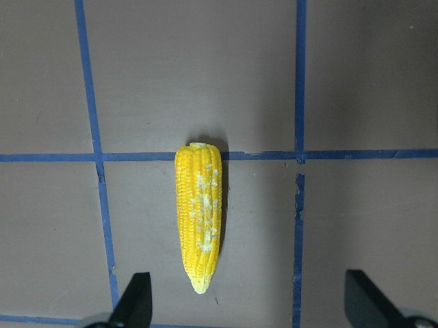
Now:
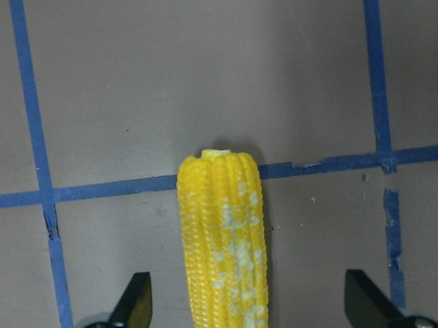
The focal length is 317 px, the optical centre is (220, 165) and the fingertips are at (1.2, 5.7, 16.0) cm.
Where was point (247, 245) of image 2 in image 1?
[209, 196]
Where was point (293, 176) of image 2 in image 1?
[244, 160]
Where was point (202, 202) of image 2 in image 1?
[186, 172]
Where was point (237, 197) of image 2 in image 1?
[205, 171]
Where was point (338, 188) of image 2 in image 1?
[269, 169]
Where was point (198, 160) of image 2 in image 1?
[186, 149]
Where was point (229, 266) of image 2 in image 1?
[198, 207]
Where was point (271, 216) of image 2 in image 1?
[229, 181]
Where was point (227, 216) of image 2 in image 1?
[199, 181]
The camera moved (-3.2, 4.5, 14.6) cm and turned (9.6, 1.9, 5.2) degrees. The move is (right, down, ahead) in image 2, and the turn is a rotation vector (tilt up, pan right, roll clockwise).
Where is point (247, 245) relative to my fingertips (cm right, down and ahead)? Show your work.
Same point in image 1: (209, 196)
Lens distortion: small
Corrected for the turn = (209, 196) rotated by (-9.6, -1.9, -5.2) degrees = (203, 252)
Disparity in x = 203 - 247 = -44 px
Pixels from centre = 203 - 220 = -17 px
Depth = (focal length · move right - pixels from centre · move ahead) / disparity = (317 · (-3.2) - (-17) · 14.6) / (-44) = (-1014.4 - (-248.2)) / (-44) = -766.2 / (-44) = 17.4 cm
Right of the camera = (x - centre x) · depth / focal length = (247 - 220) · 17.4 / 317 = 1.5 cm
Down from the camera = (y - centre y) · depth / focal length = (245 - 165) · 17.4 / 317 = 4.4 cm
Offset = (right, down, depth) - fingertips = (1.5, 4.4, 17.4) - (1.2, 5.7, 16.0) = (0.3, -1.3, 1.4) cm
Between the fingers? maybe
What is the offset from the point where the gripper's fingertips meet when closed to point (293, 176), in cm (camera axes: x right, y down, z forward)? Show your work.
Same point in image 1: (244, 160)
Lens distortion: small
Corrected for the turn = (244, 160) rotated by (-9.6, -1.9, -5.2) degrees = (236, 212)
Disparity in x = 236 - 293 = -57 px
Pixels from centre = 236 - 220 = 16 px
Depth = (focal length · move right - pixels from centre · move ahead) / disparity = (317 · (-3.2) - 16 · 14.6) / (-57) = (-1014.4 - 233.6) / (-57) = -1248 / (-57) = 21.9 cm
Right of the camera = (x - centre x) · depth / focal length = (293 - 220) · 21.9 / 317 = 5.0 cm
Down from the camera = (y - centre y) · depth / focal length = (176 - 165) · 21.9 / 317 = 0.8 cm
Offset = (right, down, depth) - fingertips = (5.0, 0.8, 21.9) - (1.2, 5.7, 16.0) = (3.8, -4.9, 5.9) cm
Between the fingers? no
